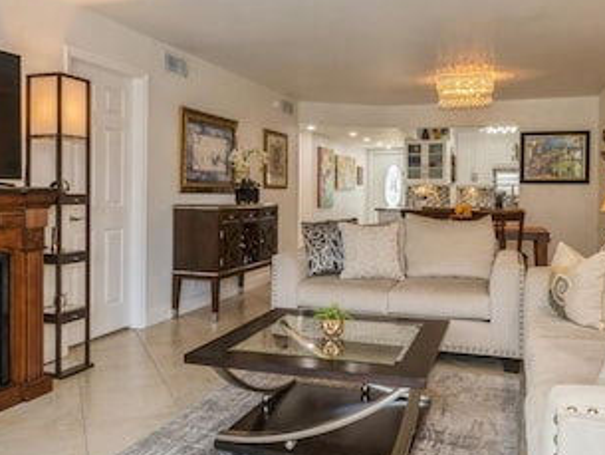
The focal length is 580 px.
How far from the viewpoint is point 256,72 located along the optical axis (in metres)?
6.13

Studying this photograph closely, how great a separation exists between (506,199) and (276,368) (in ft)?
21.9

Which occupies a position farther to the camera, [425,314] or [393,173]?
[393,173]

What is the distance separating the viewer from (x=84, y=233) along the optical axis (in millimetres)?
4016

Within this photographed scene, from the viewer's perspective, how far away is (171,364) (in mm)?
3910

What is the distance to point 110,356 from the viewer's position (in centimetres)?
408

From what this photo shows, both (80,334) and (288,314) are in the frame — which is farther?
(80,334)

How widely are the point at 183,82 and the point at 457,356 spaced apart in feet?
10.8

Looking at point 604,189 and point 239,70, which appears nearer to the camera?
point 239,70

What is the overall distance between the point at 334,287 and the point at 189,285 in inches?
78.7

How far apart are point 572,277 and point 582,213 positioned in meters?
5.18

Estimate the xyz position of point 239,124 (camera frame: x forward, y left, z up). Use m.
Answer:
(6.33, 0.69, 1.15)

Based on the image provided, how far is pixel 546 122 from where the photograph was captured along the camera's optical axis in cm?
770

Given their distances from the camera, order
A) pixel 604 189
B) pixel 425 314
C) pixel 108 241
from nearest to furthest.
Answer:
pixel 425 314
pixel 108 241
pixel 604 189

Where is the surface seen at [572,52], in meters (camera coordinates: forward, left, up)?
(5.11, -2.44, 1.59)

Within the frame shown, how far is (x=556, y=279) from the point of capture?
128 inches

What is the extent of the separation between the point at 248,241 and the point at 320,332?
9.14 feet

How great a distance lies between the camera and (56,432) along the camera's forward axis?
9.39 ft

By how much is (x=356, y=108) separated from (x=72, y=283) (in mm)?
5296

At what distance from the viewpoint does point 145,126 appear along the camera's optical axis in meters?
4.76

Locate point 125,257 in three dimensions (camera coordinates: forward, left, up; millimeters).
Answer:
(4817, 1430, -224)

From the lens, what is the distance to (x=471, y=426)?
288 centimetres

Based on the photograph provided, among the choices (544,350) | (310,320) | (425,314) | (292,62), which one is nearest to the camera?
(544,350)
